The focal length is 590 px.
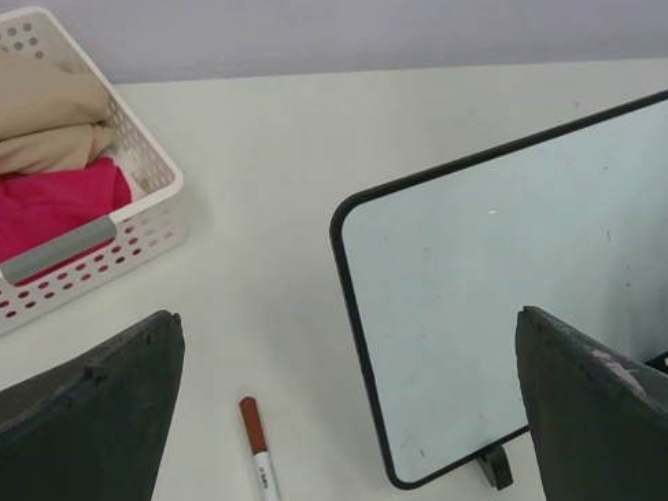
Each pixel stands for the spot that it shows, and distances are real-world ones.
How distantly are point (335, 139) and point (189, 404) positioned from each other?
0.31 metres

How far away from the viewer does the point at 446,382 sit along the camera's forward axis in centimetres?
34.3

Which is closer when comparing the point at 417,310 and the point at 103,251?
the point at 417,310

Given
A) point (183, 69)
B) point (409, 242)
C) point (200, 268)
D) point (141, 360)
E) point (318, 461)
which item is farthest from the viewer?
point (183, 69)

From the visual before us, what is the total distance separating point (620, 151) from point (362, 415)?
0.846ft

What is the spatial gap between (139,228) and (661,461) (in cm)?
44.3

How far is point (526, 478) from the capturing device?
0.42m

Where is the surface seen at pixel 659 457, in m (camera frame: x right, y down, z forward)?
(0.044, 0.028, 0.078)

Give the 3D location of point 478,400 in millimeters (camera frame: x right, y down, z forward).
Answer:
(88, 91, 358)

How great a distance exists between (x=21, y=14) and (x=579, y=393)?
63.4cm

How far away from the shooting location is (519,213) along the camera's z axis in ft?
1.12

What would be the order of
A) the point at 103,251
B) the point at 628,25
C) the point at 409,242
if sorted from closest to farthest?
the point at 409,242 → the point at 103,251 → the point at 628,25

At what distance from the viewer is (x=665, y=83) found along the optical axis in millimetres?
707

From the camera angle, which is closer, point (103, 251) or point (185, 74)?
point (103, 251)

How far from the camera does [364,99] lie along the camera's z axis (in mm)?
656

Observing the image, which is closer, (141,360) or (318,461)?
(141,360)

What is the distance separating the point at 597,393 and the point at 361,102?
23.03 inches

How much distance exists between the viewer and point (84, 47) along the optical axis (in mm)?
623

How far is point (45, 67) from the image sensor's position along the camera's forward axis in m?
0.52

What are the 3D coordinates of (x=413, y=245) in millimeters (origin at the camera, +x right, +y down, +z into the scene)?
(43, -3, 315)

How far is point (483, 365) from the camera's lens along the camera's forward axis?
1.155ft

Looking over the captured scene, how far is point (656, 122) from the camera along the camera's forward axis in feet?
1.24

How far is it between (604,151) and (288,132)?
1.107 ft
